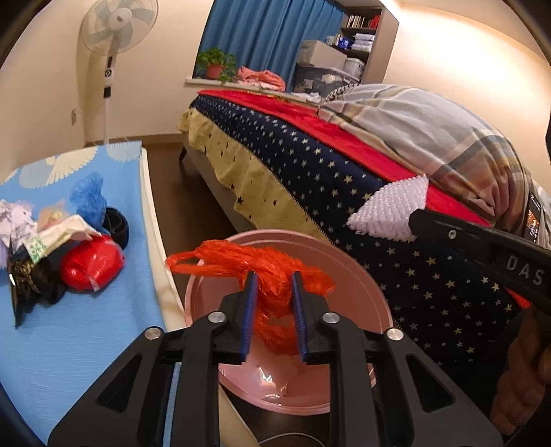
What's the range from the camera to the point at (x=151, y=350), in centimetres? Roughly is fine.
5 cm.
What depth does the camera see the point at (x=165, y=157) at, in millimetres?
1205 mm.
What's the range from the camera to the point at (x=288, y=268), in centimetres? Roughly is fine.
14 cm.
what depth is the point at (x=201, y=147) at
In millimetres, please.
743 mm.
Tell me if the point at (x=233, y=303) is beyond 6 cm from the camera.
Yes.
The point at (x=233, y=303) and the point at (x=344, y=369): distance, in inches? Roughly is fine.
2 in.
